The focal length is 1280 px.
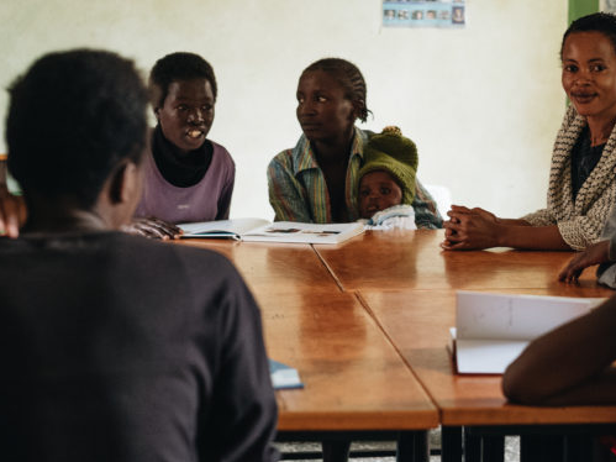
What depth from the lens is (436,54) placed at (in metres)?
4.98

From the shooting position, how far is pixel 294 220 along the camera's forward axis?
3.50 metres

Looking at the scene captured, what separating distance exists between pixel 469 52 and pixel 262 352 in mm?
3870

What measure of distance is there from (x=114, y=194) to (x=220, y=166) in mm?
2247

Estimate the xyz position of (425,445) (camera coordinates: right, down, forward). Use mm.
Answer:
(300, 548, 3247)

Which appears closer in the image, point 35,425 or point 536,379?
point 35,425

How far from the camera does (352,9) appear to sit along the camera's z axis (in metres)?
4.92

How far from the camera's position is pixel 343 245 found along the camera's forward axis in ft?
9.85

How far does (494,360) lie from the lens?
1.65 m

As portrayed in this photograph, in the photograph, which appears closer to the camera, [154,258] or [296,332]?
[154,258]

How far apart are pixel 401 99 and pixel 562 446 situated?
8.26 ft

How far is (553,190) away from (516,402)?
167 centimetres

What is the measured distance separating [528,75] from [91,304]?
13.3ft

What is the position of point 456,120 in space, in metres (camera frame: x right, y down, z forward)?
(0.59, -0.44, 5.02)

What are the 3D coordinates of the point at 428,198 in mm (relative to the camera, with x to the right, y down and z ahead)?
(342, -92, 3592)

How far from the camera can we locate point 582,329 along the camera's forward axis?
1.42 m

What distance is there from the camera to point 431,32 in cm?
496

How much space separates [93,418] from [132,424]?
36 millimetres

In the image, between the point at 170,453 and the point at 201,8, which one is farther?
the point at 201,8

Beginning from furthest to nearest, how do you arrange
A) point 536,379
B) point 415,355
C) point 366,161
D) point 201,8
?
point 201,8
point 366,161
point 415,355
point 536,379

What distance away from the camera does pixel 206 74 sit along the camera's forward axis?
3.56 m

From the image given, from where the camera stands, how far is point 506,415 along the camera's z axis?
57.2 inches

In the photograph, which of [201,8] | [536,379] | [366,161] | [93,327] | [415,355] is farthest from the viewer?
[201,8]
